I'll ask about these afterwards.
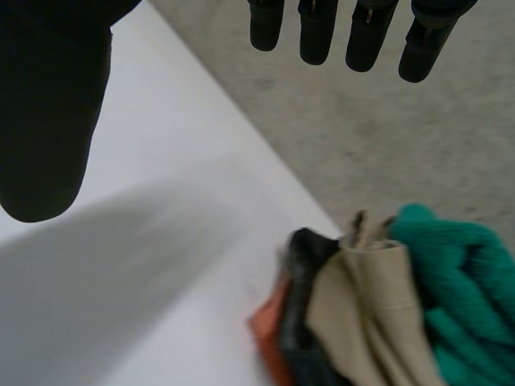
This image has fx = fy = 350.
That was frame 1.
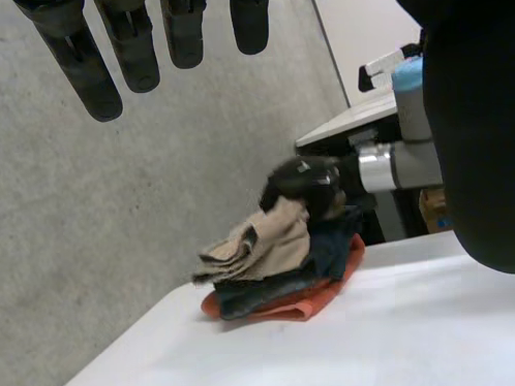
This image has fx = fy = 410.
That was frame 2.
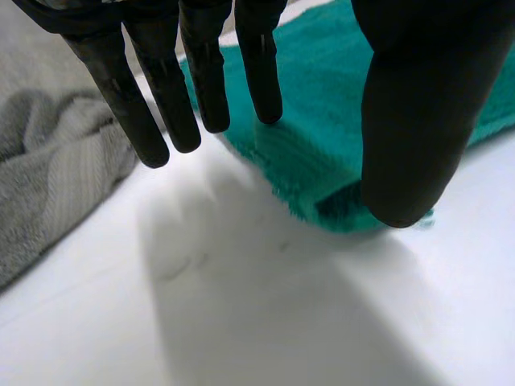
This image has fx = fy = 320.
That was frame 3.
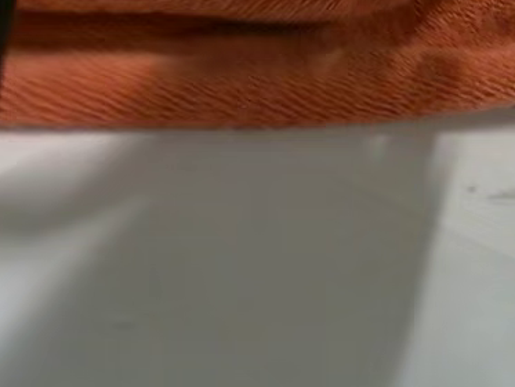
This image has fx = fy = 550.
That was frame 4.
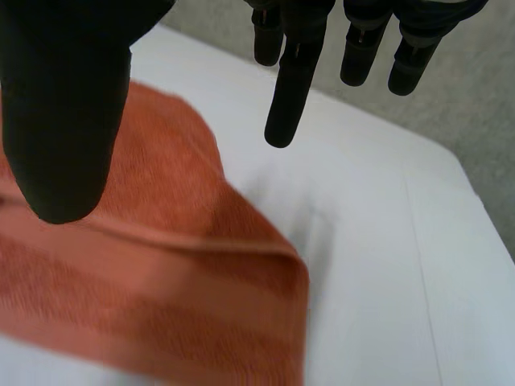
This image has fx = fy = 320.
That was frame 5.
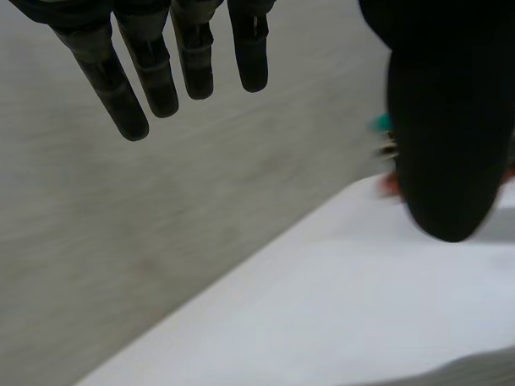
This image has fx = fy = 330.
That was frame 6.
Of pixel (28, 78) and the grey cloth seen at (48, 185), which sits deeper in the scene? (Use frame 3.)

Pixel (28, 78).

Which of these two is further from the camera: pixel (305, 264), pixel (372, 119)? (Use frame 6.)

Pixel (372, 119).

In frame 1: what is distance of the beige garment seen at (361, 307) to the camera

Roughly 24.7 cm.

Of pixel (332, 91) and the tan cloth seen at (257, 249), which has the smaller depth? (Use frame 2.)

The tan cloth seen at (257, 249).

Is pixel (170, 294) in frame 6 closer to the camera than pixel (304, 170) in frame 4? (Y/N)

N.

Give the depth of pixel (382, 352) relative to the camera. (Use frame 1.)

Roughly 22.7 cm.

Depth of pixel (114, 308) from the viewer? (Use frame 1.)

Roughly 20.9 cm.

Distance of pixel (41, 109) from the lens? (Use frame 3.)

Roughly 28.8 cm.

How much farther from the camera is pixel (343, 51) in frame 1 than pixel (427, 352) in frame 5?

37.9 cm.

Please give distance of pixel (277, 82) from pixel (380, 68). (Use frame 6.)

Roughly 45.1 cm.

